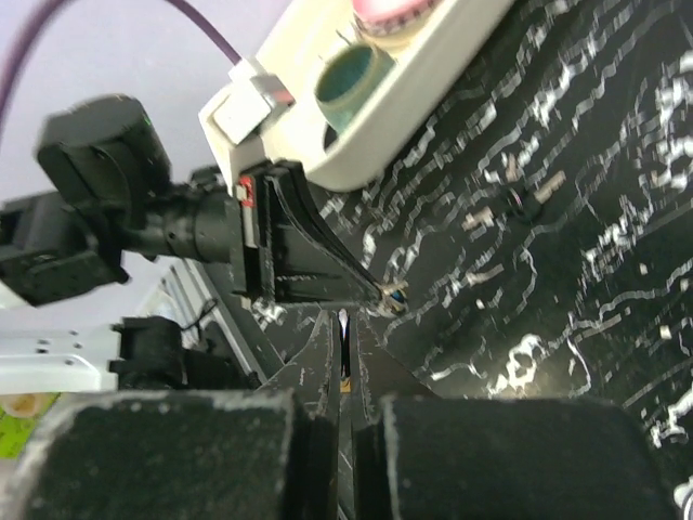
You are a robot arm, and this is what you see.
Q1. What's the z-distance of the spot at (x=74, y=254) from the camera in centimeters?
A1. 30.0 centimeters.

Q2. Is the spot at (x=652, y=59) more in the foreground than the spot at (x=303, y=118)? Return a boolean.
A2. True

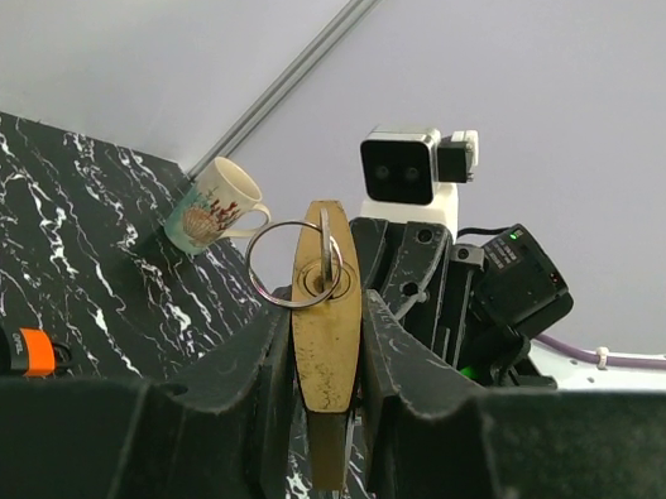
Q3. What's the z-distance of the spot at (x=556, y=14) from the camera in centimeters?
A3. 79.5 centimeters.

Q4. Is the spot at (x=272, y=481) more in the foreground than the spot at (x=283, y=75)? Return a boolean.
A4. True

